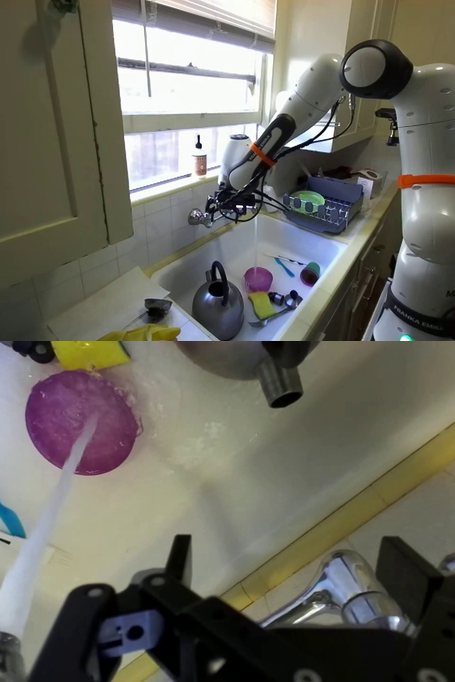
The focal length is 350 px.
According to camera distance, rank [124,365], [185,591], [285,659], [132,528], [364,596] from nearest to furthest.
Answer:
[285,659] < [185,591] < [364,596] < [124,365] < [132,528]

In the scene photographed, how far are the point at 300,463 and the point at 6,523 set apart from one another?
418 millimetres

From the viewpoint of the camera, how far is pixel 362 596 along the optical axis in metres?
0.202

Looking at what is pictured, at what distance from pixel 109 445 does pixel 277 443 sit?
21.5cm

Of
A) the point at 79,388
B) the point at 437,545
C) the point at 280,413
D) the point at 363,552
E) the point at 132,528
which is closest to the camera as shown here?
the point at 437,545

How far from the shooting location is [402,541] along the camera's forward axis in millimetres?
150

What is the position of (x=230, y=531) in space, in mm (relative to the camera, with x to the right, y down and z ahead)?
(4, 25, 434)

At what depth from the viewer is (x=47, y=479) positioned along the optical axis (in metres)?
0.467

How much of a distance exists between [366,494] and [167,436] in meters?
0.256

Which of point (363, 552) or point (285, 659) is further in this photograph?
point (363, 552)

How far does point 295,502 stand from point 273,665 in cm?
32.9

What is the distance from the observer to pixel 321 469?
39.3 cm

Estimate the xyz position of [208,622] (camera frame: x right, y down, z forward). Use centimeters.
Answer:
(-0.5, 2.8, 8.8)

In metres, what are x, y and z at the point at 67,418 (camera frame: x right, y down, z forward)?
(-0.179, -0.105, 0.386)

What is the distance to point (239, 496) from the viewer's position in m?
0.459

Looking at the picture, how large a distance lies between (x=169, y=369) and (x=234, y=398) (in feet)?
0.291

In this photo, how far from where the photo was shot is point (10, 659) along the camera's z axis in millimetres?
138

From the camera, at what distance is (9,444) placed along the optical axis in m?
0.436

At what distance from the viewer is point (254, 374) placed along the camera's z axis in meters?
0.345

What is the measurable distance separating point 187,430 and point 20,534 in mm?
292

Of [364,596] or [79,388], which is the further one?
[79,388]

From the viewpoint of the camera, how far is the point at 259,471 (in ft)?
1.504
